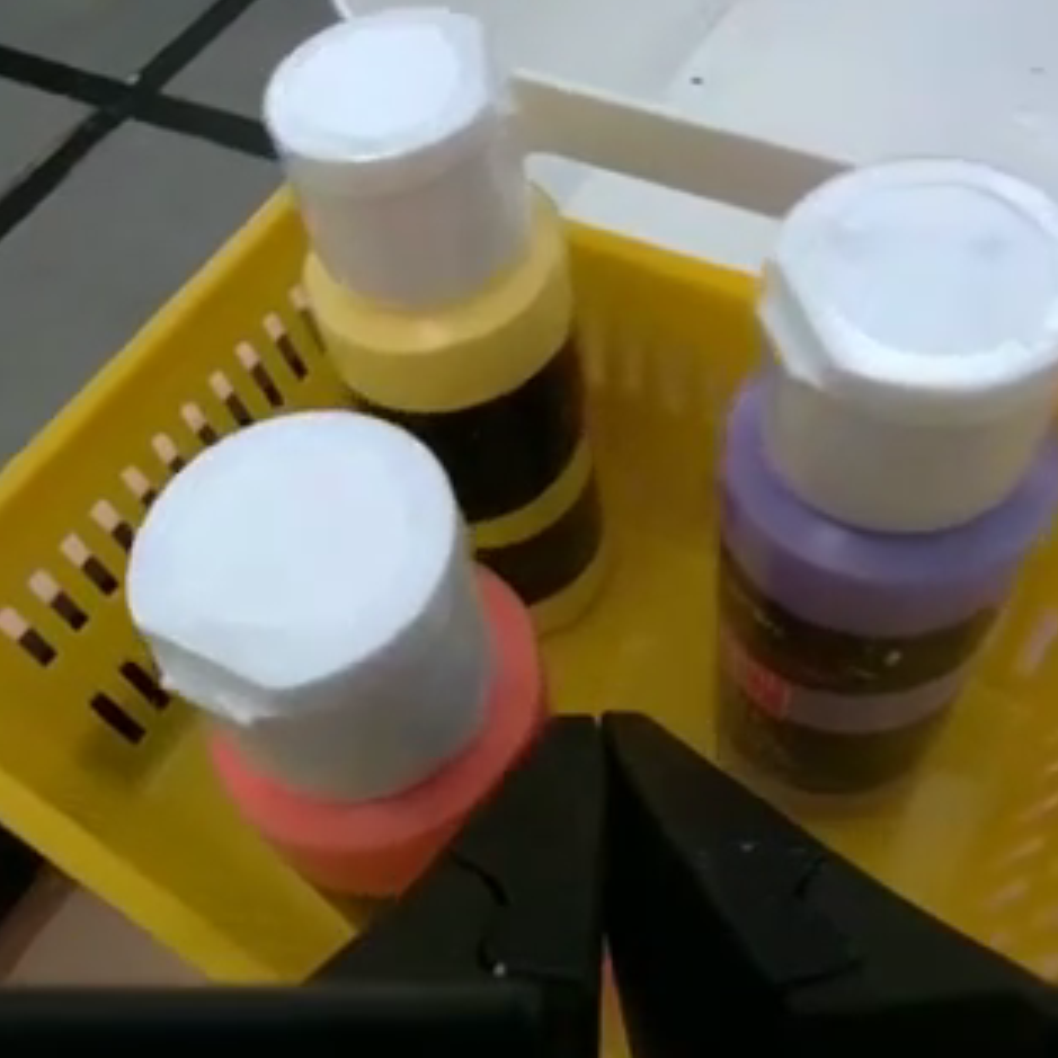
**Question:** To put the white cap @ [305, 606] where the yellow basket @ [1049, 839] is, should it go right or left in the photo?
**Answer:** right

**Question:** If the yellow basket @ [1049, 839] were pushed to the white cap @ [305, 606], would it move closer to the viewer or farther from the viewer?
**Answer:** closer

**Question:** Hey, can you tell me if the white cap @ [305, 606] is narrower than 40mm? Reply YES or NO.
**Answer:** YES

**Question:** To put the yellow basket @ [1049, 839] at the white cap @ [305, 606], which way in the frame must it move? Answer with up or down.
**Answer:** up

